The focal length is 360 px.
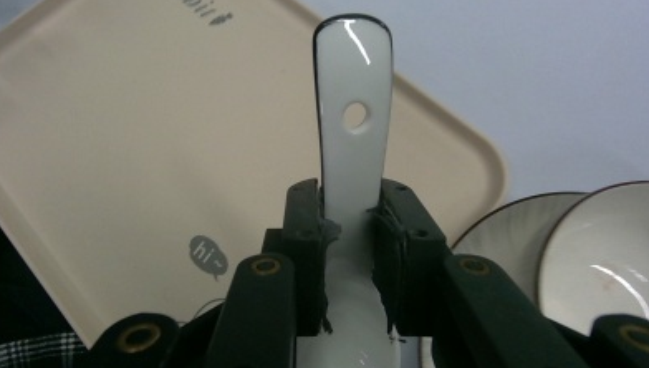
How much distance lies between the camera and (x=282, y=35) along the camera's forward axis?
0.285m

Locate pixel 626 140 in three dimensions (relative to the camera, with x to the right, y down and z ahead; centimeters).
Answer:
(20.5, -3.0, 24.8)

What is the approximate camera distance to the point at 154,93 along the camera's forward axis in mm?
276

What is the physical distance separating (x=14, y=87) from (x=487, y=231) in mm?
372

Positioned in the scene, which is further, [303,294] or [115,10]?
[115,10]

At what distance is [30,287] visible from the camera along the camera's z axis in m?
0.233

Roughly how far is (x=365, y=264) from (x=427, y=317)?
21 mm

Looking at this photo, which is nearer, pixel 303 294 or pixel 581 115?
pixel 303 294

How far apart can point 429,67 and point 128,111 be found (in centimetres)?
23.2

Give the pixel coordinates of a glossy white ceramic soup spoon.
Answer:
(350, 131)

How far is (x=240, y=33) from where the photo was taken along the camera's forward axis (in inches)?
11.34

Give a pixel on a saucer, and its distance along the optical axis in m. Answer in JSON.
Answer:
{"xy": [504, 231], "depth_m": 0.211}

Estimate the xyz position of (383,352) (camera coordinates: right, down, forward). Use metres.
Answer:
(0.015, 0.043, 0.092)

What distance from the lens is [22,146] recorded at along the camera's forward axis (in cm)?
26.9

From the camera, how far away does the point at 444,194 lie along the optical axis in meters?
0.238

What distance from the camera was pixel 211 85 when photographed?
275 mm

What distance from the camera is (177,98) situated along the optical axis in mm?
273

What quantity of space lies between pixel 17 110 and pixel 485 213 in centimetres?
35.9

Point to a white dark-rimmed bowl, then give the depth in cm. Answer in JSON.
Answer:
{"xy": [618, 246], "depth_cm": 18.7}
